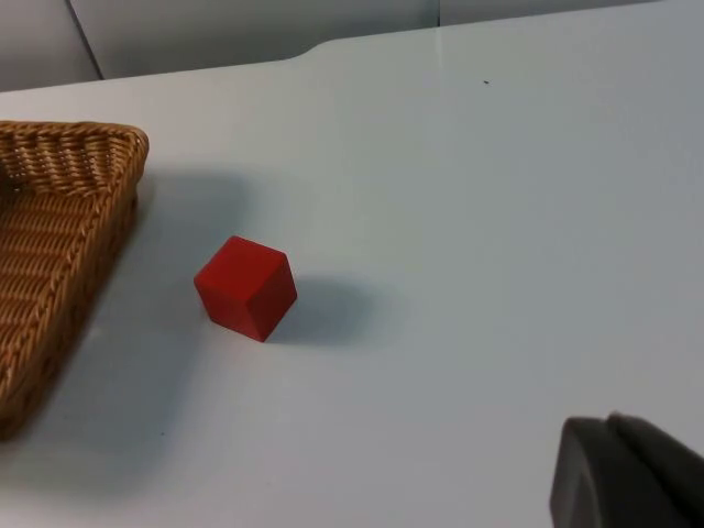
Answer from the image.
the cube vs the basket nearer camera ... cube
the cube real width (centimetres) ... 6.8
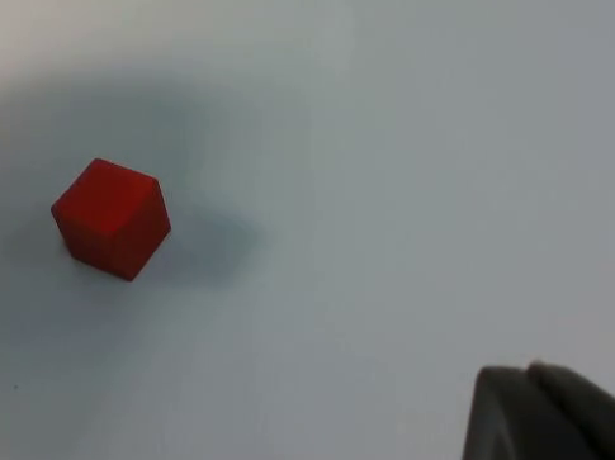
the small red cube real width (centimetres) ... 6.9
